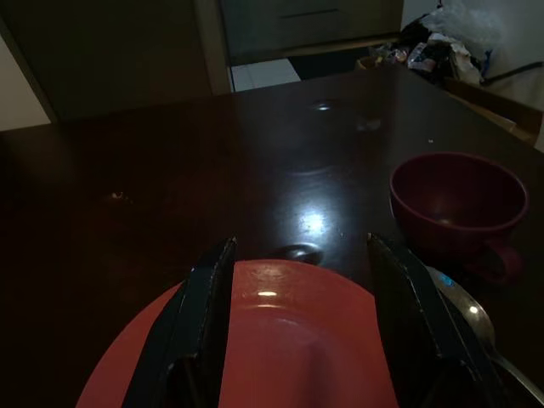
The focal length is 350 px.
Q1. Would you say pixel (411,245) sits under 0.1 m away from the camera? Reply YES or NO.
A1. NO

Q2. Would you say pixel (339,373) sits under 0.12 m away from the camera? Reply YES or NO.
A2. NO

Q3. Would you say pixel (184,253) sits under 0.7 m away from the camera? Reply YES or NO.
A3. YES

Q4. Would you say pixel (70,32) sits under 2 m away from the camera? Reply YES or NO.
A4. YES

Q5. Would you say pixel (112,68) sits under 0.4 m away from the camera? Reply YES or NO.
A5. NO

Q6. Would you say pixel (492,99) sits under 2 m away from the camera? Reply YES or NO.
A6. YES

